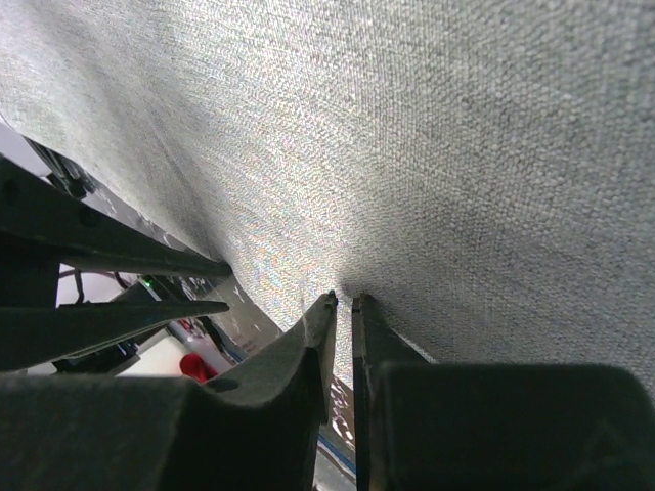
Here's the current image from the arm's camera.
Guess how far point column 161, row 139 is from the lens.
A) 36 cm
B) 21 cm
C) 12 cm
B) 21 cm
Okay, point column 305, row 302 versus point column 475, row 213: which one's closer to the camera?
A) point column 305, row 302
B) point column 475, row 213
B) point column 475, row 213
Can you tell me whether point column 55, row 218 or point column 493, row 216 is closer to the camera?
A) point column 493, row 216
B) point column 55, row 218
A) point column 493, row 216
